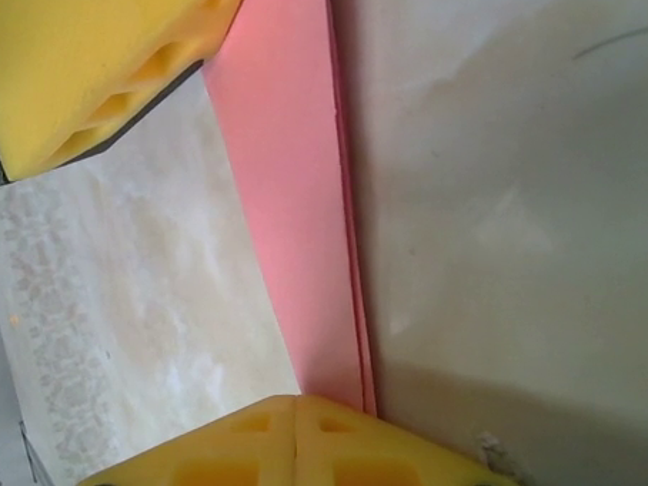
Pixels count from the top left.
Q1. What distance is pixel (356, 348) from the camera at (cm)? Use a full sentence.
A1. From the lens, pixel (356, 348) is about 8.2 cm away.

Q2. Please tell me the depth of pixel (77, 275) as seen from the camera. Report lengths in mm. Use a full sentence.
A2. Along the camera's viewing axis, pixel (77, 275) is 219 mm out.

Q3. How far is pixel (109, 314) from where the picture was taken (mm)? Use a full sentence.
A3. The camera sees pixel (109, 314) at a depth of 194 mm.

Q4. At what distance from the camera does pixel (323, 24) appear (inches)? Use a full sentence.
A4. The estimated depth of pixel (323, 24) from the camera is 2.7 in.

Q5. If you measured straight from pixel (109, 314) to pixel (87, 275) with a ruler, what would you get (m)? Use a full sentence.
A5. The distance of pixel (109, 314) from pixel (87, 275) is about 0.022 m.

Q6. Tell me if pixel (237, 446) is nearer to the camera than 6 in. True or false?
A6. True

